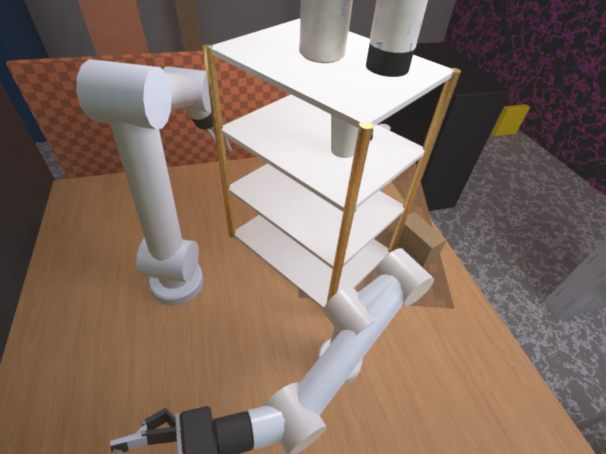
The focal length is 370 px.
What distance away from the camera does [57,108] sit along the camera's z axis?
112.8 centimetres

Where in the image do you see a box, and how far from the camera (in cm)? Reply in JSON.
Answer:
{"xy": [420, 240], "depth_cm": 94.2}

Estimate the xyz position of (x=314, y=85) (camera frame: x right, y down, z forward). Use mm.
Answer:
(19, -224, 580)

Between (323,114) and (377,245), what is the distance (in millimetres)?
389

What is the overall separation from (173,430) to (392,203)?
2.112ft

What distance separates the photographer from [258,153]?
2.381ft

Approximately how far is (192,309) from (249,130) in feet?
1.417

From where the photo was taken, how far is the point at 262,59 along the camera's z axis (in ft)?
2.086

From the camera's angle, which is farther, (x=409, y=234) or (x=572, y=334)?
(x=572, y=334)

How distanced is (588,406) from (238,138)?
73.87 inches

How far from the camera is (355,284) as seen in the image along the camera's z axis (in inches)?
36.36

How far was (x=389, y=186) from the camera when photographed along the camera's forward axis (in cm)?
117.9

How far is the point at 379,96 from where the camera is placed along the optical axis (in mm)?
565

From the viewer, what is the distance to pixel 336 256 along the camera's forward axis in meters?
0.706

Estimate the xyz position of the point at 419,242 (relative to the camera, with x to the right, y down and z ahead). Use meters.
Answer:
(0.300, 0.040, 0.949)

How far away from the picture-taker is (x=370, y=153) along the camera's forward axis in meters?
0.746

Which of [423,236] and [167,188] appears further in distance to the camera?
[423,236]

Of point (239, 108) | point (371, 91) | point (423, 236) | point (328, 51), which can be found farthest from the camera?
point (239, 108)
